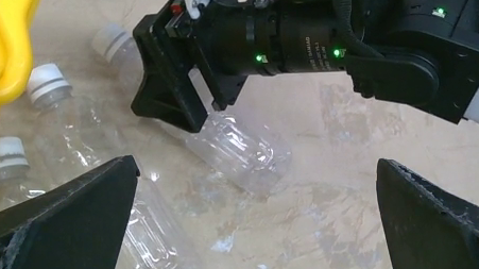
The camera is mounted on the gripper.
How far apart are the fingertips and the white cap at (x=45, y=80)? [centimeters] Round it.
25

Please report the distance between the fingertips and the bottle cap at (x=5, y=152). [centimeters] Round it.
25

